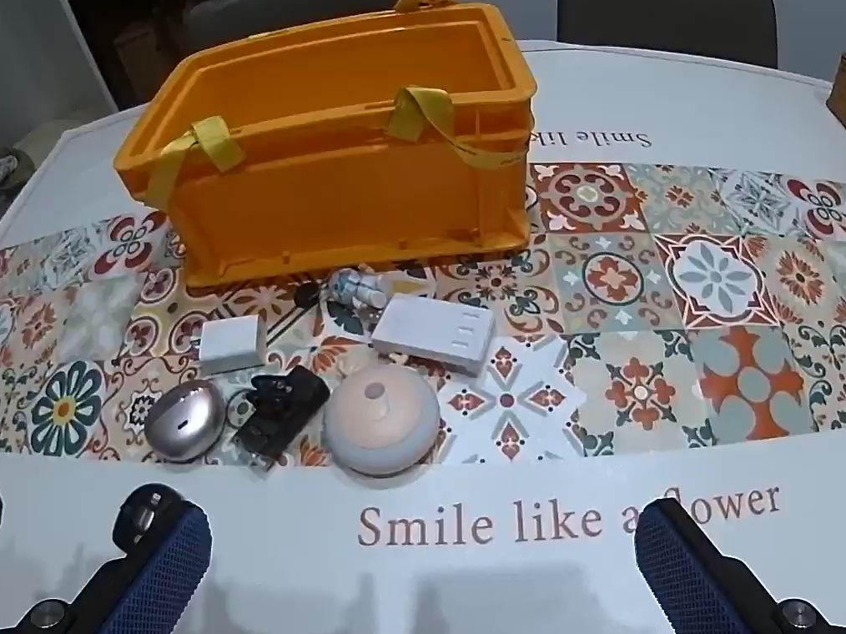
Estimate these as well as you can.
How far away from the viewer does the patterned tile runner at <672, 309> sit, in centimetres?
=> Looks like 36.0 cm.
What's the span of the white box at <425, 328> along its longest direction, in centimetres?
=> I make the white box at <425, 328> about 7.6 cm.
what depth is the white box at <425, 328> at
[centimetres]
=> 34.8 cm or so.
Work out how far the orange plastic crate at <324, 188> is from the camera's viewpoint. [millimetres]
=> The depth is 342 mm.
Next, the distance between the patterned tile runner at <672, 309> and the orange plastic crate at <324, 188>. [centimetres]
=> Roughly 27.2 cm.
